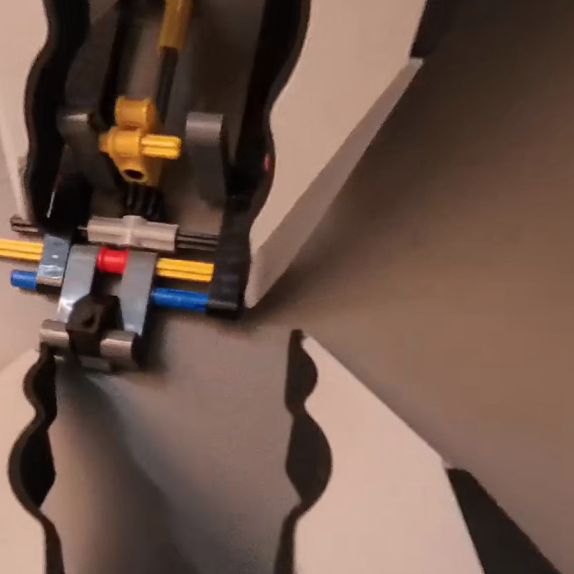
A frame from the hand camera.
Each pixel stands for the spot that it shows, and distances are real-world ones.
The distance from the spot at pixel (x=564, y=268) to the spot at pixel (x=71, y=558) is 15.2 centimetres.
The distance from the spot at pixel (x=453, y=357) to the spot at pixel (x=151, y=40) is 12.4 centimetres.
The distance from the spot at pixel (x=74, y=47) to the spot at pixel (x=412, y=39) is 6.9 centimetres.
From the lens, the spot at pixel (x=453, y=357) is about 16.1 centimetres away.
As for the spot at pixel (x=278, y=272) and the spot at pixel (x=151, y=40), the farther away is the spot at pixel (x=151, y=40).
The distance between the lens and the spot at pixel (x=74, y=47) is 12.8 centimetres.
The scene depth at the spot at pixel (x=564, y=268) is 17.3 centimetres.
